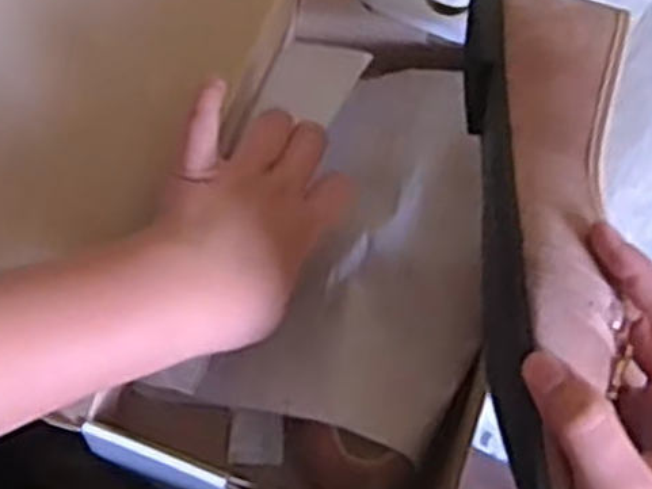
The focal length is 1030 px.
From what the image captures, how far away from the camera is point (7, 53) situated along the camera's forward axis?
0.530m

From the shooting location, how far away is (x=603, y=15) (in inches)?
18.18

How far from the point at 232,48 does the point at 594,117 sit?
0.195 meters

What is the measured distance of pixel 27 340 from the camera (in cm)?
38.2

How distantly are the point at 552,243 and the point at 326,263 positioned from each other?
0.171 meters

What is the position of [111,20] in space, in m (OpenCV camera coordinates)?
(-0.115, -0.121, 0.541)

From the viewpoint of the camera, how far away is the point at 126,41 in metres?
0.537

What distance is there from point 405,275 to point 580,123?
137 mm

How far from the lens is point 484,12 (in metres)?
0.484

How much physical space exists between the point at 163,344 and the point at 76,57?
19.1 cm

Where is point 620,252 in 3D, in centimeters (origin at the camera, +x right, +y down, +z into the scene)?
(10.3, 0.2, 38.4)

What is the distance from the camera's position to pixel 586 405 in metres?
0.355

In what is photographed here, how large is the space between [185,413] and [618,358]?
9.30 inches

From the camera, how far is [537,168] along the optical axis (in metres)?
0.409

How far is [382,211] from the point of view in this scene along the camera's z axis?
541 mm

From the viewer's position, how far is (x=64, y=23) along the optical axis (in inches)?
21.20

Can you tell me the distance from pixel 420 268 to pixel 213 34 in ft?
0.533

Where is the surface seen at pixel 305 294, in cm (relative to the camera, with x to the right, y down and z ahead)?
(-1.1, 2.5, 52.9)
